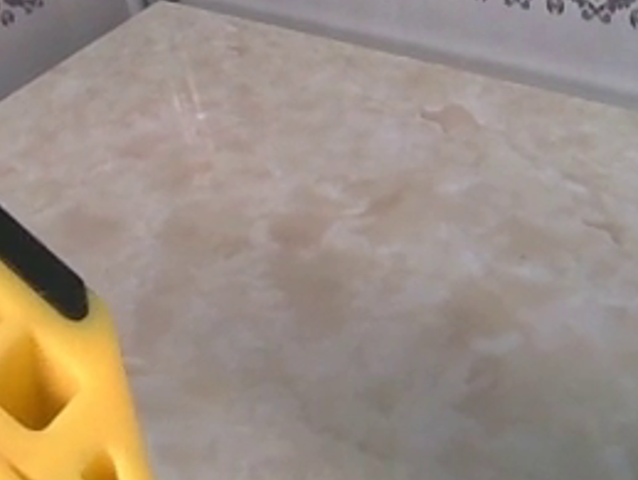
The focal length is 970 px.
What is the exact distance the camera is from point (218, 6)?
92.6cm

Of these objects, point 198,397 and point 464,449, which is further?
point 198,397

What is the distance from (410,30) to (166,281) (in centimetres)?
32.1

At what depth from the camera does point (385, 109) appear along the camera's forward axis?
0.70 meters

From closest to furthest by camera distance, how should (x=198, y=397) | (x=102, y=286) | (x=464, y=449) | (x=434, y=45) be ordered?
(x=464, y=449) → (x=198, y=397) → (x=102, y=286) → (x=434, y=45)

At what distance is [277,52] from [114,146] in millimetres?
160

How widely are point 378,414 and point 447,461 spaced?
0.142 ft

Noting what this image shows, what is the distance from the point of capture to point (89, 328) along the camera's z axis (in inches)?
4.81

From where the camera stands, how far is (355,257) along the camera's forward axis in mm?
578

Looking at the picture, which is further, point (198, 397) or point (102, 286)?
point (102, 286)

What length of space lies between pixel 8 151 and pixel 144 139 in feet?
0.37

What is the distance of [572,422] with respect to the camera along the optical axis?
1.520 ft

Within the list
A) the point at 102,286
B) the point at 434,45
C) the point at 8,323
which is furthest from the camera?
the point at 434,45

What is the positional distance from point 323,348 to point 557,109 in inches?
9.94

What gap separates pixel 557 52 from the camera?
0.71 m

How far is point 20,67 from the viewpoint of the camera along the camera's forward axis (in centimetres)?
88.0

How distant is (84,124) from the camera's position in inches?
29.68

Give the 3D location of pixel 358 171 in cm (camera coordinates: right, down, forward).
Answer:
(2.4, -4.5, 64.5)

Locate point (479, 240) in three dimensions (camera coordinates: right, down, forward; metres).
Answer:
(0.091, 0.000, 0.573)

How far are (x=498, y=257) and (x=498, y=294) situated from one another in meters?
0.03

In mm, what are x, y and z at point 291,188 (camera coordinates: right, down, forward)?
(-19, -34, 642)

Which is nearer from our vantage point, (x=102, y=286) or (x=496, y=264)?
(x=496, y=264)

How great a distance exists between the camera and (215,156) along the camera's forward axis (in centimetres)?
68.7
